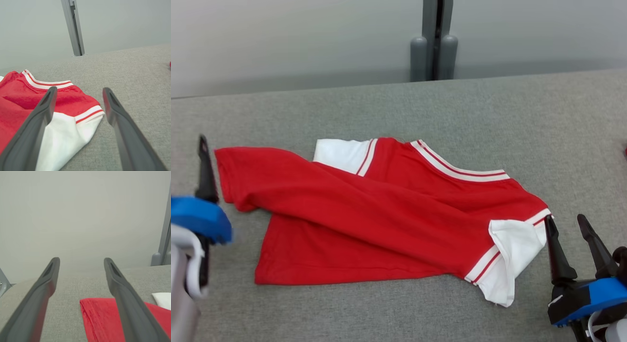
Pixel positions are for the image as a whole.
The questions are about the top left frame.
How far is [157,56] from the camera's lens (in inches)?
11.18

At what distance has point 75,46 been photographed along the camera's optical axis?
0.654 m

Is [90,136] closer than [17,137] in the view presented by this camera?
No

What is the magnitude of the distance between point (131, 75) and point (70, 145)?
175 mm

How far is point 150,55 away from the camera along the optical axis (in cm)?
29.7

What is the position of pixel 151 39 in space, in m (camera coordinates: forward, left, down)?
(0.595, -0.337, -0.237)

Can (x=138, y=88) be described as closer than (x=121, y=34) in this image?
Yes

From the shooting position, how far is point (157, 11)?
0.521 m

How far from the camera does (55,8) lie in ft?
1.779

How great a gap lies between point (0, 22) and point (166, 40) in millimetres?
870

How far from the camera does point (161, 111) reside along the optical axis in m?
0.164

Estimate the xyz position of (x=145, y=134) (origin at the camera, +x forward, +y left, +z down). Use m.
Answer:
(0.142, -0.073, 0.059)

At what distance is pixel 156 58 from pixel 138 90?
5.23 inches

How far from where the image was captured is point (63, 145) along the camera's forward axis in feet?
0.441

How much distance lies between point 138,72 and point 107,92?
168 millimetres

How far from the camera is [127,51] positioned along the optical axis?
1.144ft

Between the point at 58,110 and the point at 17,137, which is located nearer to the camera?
the point at 17,137
